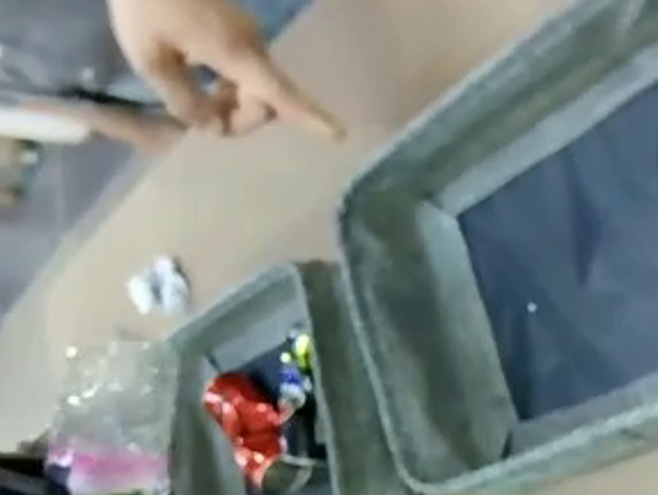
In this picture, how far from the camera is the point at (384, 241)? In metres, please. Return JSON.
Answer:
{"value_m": 0.598}
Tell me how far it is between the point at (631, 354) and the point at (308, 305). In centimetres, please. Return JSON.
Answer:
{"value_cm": 24.1}
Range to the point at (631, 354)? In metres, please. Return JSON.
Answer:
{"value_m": 0.484}
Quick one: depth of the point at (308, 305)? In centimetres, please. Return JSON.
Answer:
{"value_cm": 61.9}
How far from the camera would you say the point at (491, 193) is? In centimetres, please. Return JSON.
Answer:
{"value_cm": 58.0}
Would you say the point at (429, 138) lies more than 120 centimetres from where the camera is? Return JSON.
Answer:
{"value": false}
